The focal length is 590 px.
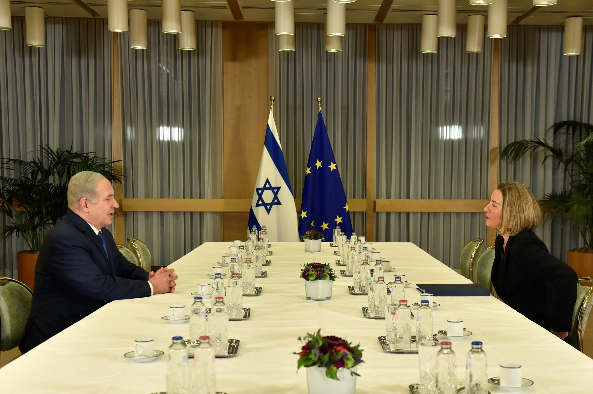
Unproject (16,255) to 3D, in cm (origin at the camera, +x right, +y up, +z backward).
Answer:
(-352, -74, -736)

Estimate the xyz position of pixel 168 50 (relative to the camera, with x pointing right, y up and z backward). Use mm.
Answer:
(-1608, 1844, -7371)

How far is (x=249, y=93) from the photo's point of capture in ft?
24.2

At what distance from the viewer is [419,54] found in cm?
742

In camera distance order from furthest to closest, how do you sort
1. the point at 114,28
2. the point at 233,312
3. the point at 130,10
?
the point at 130,10
the point at 114,28
the point at 233,312

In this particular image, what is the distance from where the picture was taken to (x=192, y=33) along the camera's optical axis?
21.6ft

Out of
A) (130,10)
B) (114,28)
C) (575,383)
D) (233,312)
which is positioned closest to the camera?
(575,383)

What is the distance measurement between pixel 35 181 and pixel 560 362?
239 inches

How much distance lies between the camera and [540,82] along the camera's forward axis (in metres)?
7.34

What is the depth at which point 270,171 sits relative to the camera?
7.01 metres

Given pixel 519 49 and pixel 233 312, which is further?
pixel 519 49

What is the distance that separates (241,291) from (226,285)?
85 mm

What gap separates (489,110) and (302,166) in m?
2.46

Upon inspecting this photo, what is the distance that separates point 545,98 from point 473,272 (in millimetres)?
3618

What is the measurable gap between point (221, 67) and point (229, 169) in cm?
129

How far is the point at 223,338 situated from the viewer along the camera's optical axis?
2.05 metres

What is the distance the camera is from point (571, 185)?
23.9ft

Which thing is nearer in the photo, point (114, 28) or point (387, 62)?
point (114, 28)

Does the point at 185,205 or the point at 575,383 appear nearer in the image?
the point at 575,383

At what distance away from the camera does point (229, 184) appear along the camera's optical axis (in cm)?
744

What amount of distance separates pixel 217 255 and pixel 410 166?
3.60 metres

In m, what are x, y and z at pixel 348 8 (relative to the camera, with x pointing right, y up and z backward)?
(0.59, 2.11, -6.56)

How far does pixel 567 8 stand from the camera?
21.1 ft
